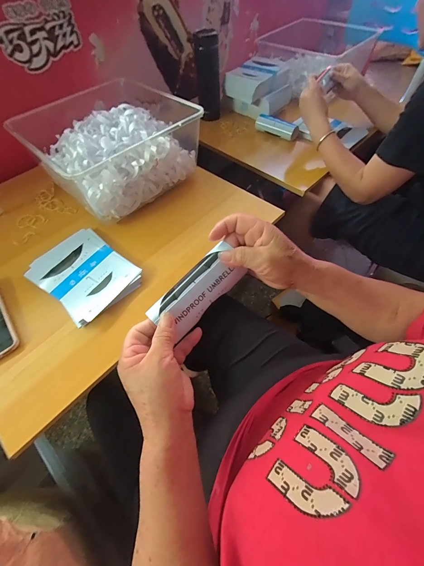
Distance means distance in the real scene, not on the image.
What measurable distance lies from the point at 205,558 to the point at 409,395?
20.9 centimetres

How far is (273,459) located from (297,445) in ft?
0.070

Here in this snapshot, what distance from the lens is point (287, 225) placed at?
1.150m

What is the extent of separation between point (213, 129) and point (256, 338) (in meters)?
0.721

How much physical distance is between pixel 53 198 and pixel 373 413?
70.5 centimetres

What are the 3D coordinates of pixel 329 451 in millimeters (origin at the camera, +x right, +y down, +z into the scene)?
(81, 116, 181)

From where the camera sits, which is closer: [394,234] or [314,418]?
[314,418]

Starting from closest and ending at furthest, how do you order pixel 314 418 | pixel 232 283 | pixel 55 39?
pixel 314 418, pixel 232 283, pixel 55 39

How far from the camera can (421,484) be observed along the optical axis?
147 mm

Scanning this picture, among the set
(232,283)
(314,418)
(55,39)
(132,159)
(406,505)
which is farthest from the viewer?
(55,39)

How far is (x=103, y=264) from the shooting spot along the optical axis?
18.94 inches

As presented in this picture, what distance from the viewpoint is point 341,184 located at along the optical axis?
2.206ft

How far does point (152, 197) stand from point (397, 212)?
0.599 m

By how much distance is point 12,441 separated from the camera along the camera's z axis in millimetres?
335

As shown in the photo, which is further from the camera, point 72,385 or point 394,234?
point 394,234

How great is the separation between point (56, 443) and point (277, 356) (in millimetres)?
817

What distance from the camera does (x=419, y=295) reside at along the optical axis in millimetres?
323

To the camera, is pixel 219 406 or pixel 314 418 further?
pixel 219 406

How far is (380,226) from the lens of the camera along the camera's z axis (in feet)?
2.246

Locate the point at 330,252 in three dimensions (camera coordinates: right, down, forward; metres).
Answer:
(0.540, -0.139, 1.197)

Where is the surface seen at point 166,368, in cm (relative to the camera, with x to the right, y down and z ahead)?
(-4.2, 7.7, 23.8)

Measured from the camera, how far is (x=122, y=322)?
436mm

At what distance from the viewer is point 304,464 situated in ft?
0.592
